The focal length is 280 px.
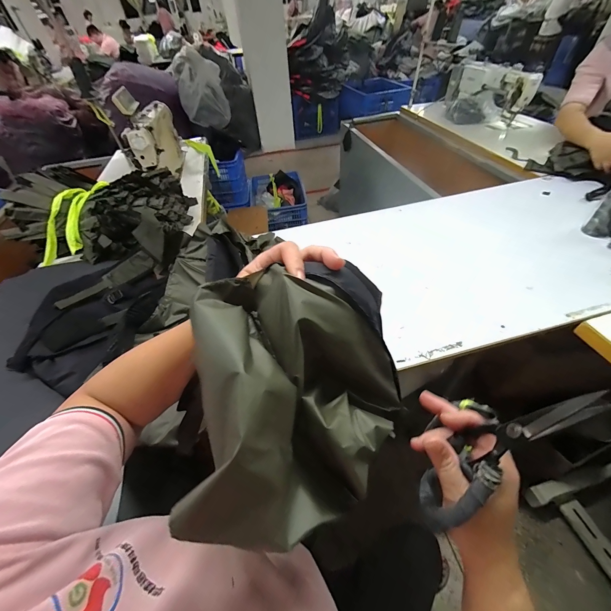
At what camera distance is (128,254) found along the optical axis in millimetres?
798

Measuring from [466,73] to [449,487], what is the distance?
2.08 metres

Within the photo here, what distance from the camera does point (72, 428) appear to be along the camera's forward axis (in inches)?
10.28

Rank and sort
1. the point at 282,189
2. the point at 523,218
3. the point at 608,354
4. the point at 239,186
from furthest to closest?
the point at 282,189 > the point at 239,186 > the point at 523,218 > the point at 608,354

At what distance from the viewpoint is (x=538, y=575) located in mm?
903

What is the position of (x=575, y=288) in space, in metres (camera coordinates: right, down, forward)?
(0.676, -0.042, 0.695)

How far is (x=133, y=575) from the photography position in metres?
0.20

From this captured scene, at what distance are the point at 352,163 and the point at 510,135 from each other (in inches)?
32.92

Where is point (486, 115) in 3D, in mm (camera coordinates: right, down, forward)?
(973, -1018, 1491)

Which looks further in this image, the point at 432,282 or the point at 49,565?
the point at 432,282

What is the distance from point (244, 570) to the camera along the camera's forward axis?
0.843ft

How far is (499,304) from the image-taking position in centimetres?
69.3

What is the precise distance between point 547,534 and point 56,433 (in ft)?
4.57

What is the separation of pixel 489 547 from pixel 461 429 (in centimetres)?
8.9

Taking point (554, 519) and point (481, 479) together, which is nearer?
point (481, 479)

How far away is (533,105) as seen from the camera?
180.7cm

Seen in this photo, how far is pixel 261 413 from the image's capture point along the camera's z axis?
0.20m

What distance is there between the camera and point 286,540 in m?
0.20

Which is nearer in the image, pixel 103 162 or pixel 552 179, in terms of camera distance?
pixel 552 179

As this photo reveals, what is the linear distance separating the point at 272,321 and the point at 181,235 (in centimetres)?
66.1

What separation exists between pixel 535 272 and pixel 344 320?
0.79m

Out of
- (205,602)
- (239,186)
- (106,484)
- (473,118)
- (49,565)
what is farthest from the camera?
(239,186)

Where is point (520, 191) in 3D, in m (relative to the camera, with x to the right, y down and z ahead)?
(0.779, -0.415, 1.007)
